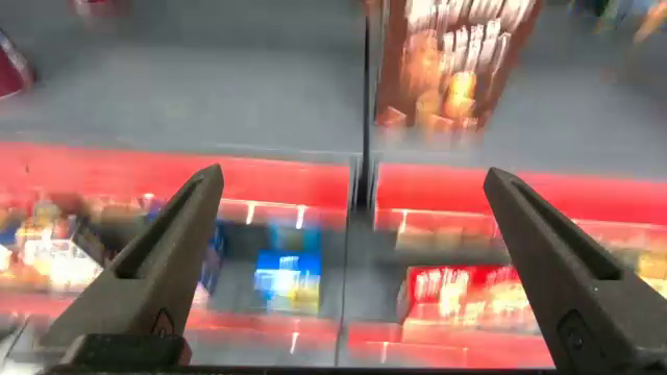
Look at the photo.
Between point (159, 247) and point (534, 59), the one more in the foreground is point (159, 247).
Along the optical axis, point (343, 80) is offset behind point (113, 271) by 26 cm.
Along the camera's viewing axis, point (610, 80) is 34 cm out.
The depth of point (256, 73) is 33 cm.
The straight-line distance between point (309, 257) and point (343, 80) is 31 cm.
